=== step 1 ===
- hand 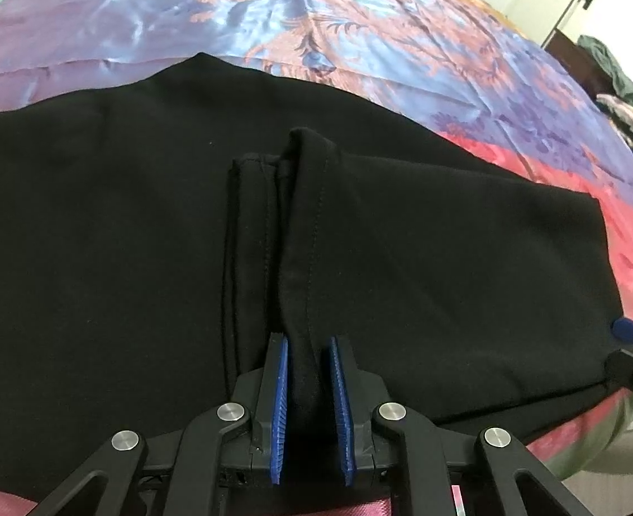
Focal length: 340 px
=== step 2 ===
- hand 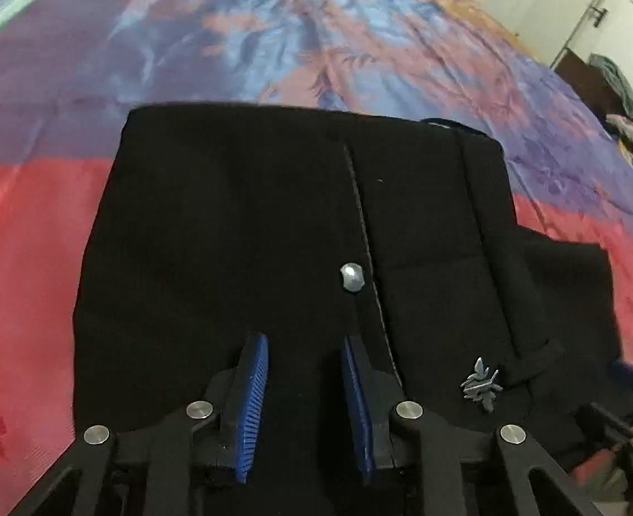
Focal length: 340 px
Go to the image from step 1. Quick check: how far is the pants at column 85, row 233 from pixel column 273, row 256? It's about 0.081 m.
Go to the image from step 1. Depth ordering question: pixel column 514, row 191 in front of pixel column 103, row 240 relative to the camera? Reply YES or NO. NO
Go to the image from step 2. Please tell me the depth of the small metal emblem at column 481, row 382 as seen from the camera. Depth: 0.138 m.
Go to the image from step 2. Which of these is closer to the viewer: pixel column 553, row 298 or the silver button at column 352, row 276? The silver button at column 352, row 276, it seems.
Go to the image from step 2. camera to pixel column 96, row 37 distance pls Estimated at 0.249 m.
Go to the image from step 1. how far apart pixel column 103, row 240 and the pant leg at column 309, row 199 0.088 m
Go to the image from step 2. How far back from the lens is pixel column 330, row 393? 0.125 m or so.
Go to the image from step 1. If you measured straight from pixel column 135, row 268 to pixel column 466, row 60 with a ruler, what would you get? It's about 0.471 m.
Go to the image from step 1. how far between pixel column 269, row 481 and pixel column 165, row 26 Looks like 0.344 m.
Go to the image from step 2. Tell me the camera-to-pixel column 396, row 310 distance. I'd say 0.146 m.
